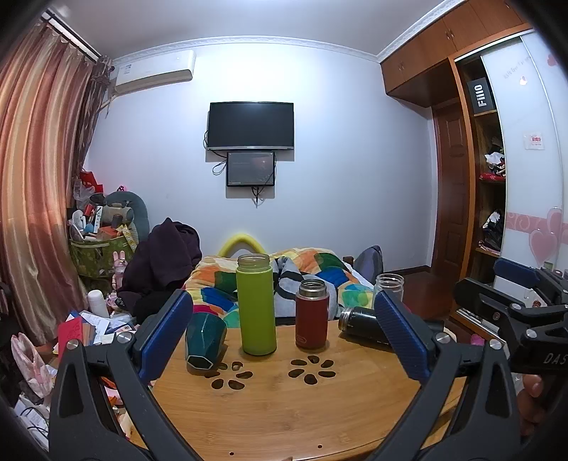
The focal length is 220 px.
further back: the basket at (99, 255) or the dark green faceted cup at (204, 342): The basket.
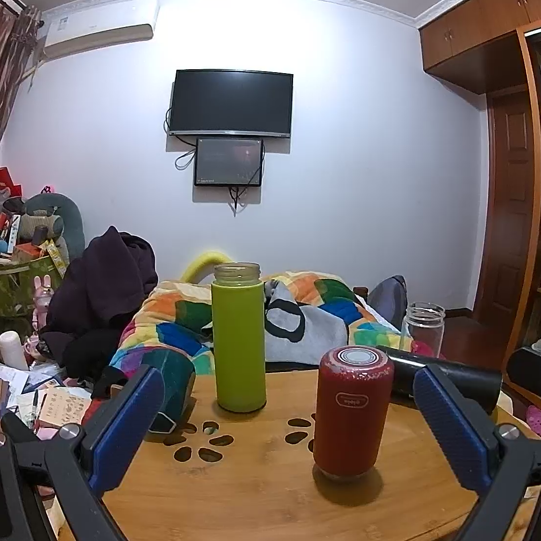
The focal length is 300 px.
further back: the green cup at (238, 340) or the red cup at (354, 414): The green cup.
